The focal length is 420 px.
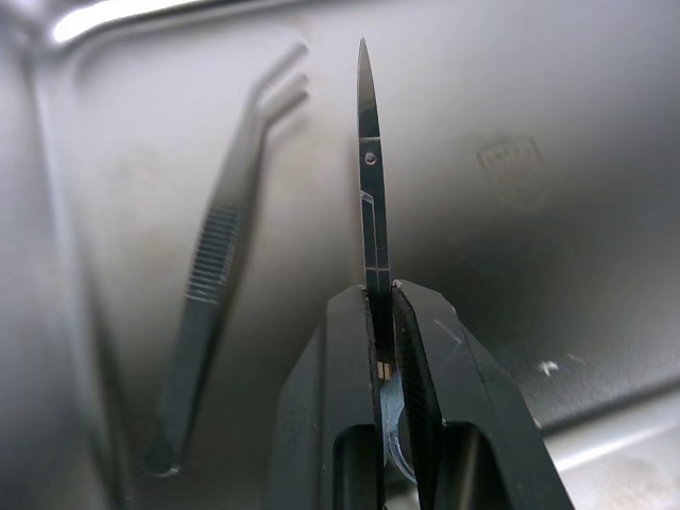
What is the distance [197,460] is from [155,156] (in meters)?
0.090

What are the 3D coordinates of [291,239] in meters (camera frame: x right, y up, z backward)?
(-0.015, 0.003, -0.125)

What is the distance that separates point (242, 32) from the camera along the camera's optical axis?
0.149 metres

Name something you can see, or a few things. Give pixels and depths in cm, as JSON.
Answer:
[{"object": "tweezers", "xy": [218, 287], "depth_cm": 11.8}]

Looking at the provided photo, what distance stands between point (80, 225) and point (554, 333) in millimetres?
139

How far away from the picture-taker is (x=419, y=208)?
0.130 meters

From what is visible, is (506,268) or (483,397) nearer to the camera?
(483,397)

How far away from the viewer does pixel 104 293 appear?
112 millimetres

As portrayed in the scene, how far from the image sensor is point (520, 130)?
14.3 cm

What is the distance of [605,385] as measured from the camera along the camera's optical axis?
113 millimetres

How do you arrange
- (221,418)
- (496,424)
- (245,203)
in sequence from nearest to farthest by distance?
(496,424) → (221,418) → (245,203)

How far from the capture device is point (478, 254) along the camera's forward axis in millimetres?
125

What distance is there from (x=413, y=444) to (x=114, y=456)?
0.075m

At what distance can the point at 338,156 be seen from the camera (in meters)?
0.136

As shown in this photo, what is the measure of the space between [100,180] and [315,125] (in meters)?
0.069

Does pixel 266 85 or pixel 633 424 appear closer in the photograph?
pixel 633 424

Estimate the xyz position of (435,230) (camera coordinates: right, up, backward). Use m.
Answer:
(0.028, 0.006, -0.127)

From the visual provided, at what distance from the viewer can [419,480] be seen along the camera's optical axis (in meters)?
0.072
